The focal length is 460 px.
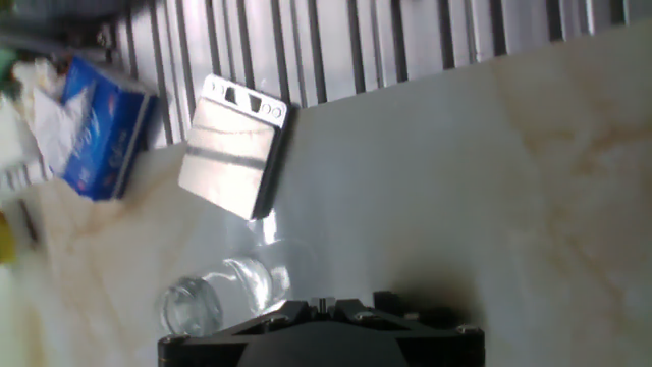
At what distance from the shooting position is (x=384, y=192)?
1.370 feet

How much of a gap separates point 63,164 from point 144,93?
0.131 m

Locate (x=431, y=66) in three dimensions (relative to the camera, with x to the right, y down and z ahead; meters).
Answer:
(0.085, -0.093, 0.383)

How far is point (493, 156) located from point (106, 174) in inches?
16.64

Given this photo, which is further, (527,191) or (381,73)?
(381,73)

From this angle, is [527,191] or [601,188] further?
[527,191]

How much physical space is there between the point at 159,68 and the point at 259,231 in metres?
0.239

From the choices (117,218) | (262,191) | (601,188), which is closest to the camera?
(601,188)

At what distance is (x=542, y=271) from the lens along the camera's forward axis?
0.352 m

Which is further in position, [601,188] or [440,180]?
[440,180]

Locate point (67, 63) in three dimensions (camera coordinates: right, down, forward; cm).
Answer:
(-31.4, -13.9, 55.6)

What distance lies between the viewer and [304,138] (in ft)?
1.504

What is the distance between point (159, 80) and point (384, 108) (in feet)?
0.989

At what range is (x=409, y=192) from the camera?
1.327 ft

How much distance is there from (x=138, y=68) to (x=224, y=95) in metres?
0.170

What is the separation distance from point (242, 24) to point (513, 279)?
1.184ft

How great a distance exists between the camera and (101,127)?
515 mm

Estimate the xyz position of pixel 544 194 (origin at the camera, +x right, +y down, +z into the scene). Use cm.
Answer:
(16.1, 1.1, 34.5)

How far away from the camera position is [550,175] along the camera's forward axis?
0.341 meters

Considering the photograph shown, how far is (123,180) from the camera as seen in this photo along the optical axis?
1.865 ft

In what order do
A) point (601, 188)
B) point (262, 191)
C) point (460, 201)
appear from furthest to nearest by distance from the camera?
point (262, 191), point (460, 201), point (601, 188)

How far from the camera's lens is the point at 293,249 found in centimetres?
48.1

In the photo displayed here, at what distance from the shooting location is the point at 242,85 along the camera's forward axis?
0.495 m
